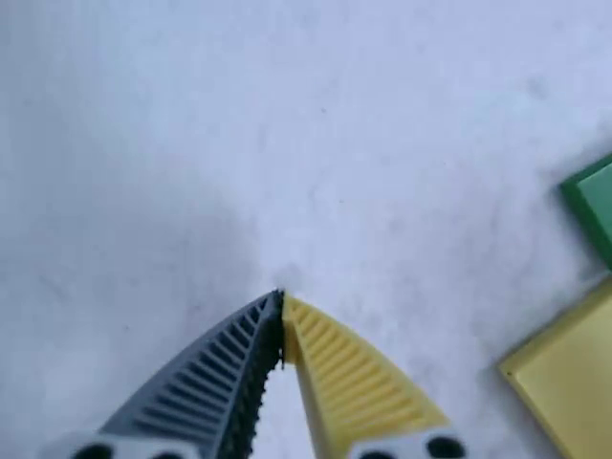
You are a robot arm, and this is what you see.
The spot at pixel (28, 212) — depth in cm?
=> approx. 15.1 centimetres
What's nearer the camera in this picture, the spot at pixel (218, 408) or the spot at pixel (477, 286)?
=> the spot at pixel (218, 408)
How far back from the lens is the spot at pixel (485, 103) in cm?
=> approx. 15.5 centimetres
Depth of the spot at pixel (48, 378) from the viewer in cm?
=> approx. 15.1 centimetres
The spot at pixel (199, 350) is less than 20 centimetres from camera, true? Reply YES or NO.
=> YES
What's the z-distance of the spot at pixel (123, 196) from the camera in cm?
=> approx. 15.2 centimetres
